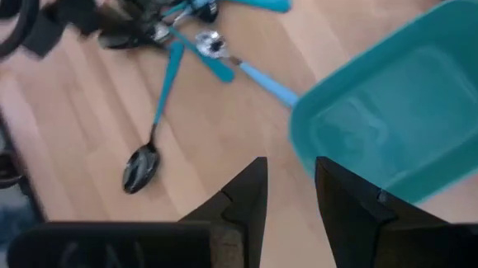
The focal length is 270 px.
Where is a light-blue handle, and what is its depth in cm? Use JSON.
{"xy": [176, 48], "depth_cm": 35.1}
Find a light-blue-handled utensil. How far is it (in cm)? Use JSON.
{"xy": [210, 44], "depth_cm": 34.1}
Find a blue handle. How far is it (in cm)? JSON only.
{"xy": [276, 3], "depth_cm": 32.9}
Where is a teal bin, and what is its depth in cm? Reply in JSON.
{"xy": [414, 115], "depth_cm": 29.4}
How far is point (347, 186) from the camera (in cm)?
7.7
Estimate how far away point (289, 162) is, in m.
0.320
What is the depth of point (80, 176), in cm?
37.1
